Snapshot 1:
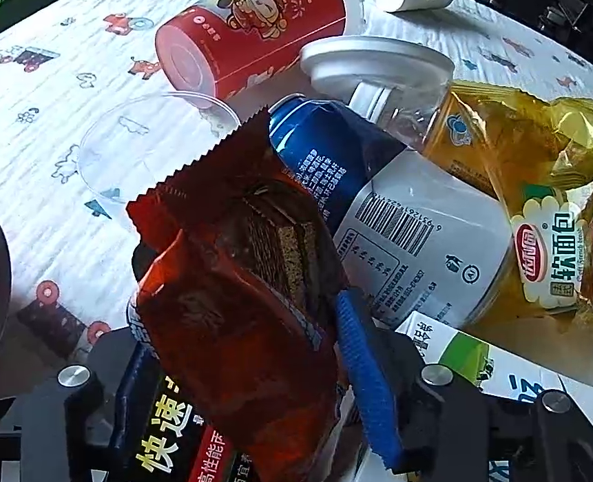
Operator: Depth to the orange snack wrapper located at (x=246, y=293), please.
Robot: 0.096 meters
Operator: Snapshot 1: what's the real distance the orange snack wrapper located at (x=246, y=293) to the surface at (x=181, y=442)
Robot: 0.062 meters
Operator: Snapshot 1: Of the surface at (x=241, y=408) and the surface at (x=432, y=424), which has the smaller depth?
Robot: the surface at (x=432, y=424)
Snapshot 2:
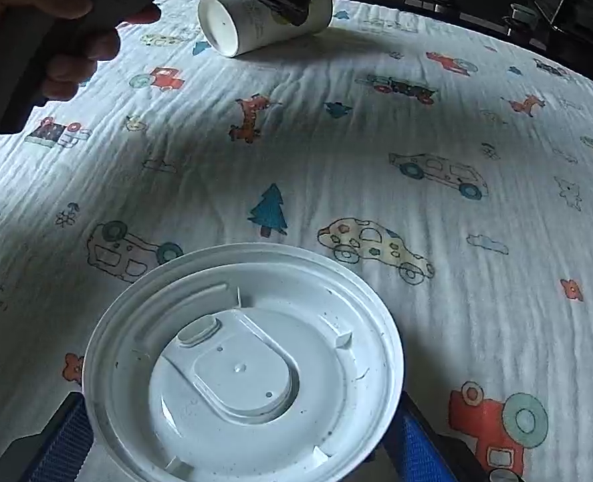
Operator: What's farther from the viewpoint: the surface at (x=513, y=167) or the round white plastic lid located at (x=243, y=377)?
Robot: the surface at (x=513, y=167)
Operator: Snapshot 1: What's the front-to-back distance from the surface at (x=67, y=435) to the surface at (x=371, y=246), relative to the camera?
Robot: 0.086 meters
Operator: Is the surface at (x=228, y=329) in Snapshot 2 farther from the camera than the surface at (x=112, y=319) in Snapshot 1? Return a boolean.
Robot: false
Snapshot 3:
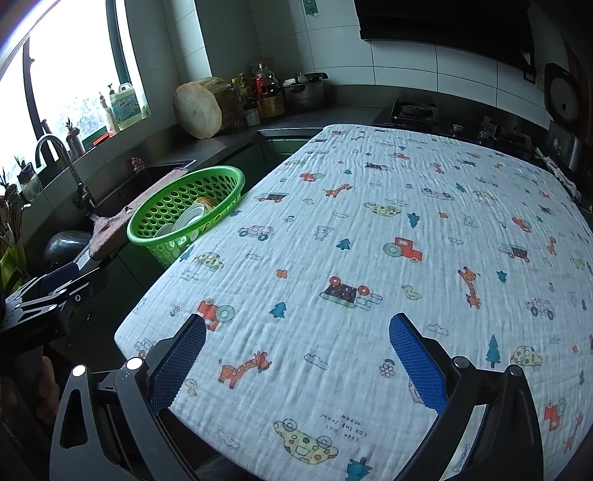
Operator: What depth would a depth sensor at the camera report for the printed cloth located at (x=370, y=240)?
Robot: 0.259 meters
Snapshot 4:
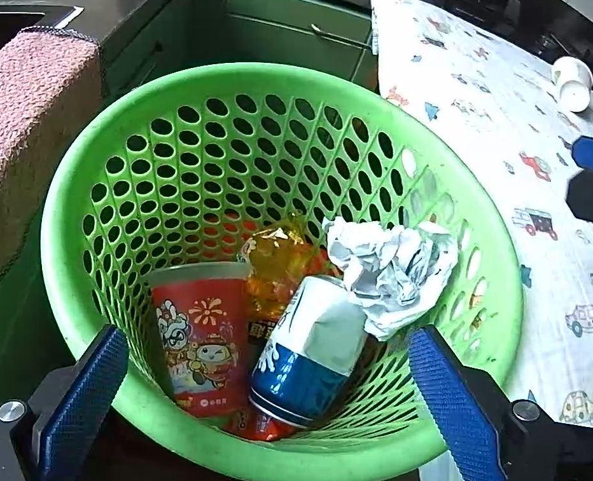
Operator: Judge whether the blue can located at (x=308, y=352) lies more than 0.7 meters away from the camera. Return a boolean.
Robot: false
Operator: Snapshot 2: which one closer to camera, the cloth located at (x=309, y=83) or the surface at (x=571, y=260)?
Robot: the surface at (x=571, y=260)
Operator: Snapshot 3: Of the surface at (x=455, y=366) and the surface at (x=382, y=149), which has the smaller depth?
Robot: the surface at (x=455, y=366)
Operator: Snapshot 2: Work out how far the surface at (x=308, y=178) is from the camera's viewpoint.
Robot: 0.201 meters
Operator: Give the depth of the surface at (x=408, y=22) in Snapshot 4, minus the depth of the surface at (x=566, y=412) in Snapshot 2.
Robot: 0.325 meters
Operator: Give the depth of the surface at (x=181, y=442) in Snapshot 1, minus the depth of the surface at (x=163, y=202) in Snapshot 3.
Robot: -0.369 meters
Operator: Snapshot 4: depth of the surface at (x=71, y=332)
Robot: 0.130 meters
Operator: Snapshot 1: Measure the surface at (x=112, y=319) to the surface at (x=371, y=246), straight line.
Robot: 0.104 meters
